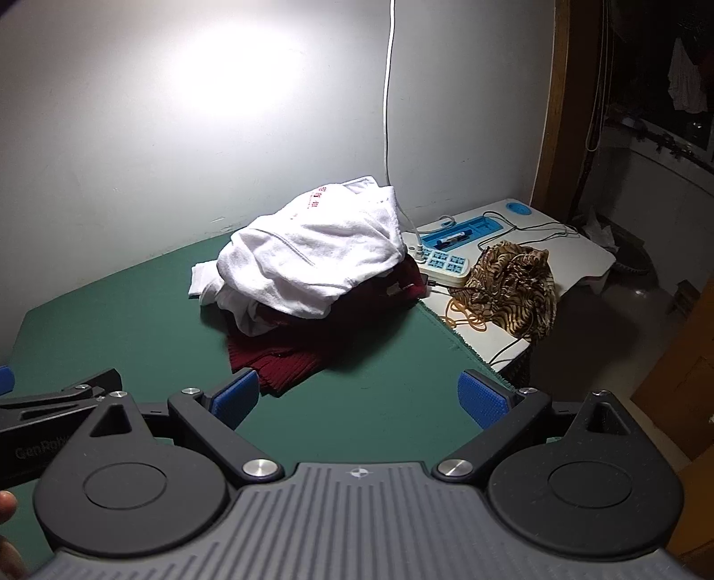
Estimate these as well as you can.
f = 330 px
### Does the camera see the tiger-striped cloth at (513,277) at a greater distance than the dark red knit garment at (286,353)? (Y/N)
Y

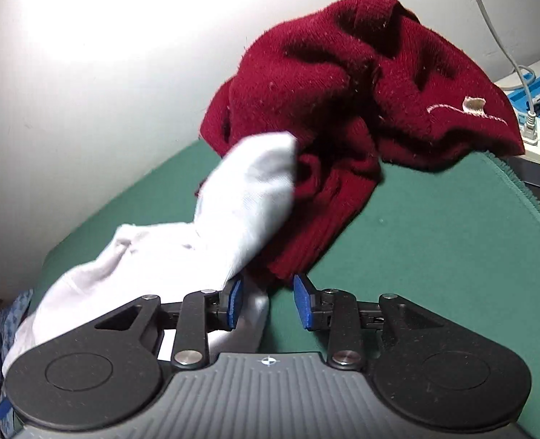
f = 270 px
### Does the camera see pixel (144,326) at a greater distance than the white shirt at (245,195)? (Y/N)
N

